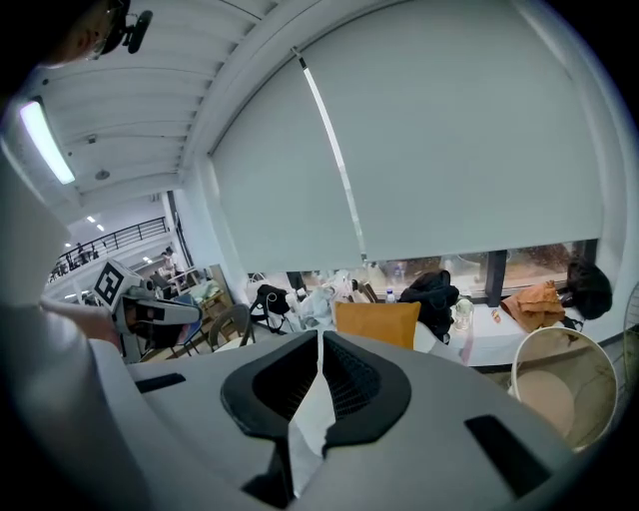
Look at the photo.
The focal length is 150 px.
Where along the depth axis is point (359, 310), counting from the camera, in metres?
0.656
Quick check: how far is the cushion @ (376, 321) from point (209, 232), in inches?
94.5
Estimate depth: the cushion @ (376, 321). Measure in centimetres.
58.8
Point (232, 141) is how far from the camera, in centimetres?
134.1
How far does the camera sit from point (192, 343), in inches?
60.6
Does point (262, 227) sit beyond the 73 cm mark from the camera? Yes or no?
yes
